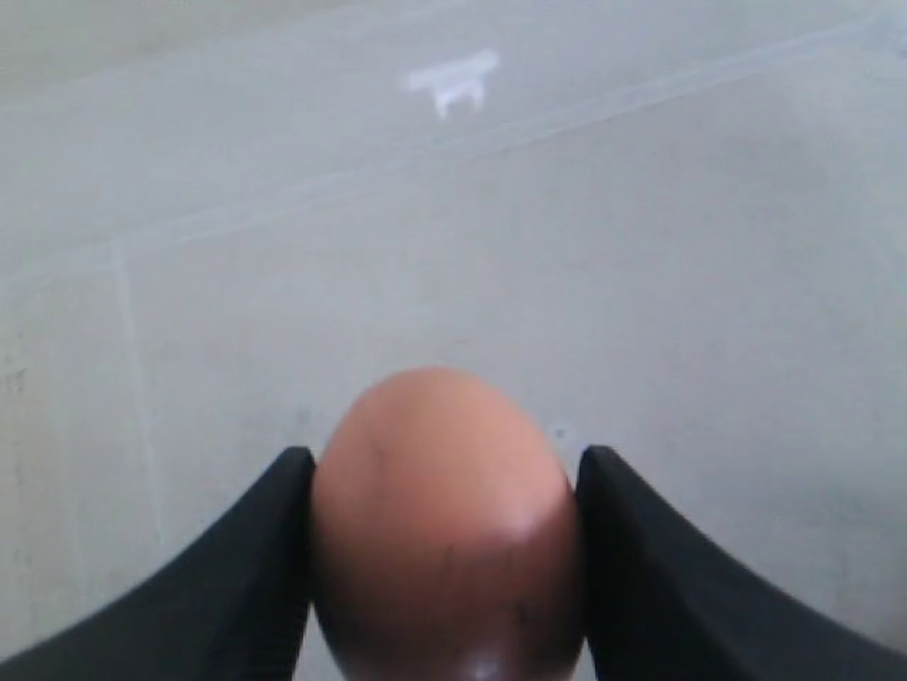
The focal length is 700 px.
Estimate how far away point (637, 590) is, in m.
0.087
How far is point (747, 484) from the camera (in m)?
0.202
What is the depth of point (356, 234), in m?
0.235
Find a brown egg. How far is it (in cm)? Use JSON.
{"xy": [445, 525], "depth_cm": 9.2}
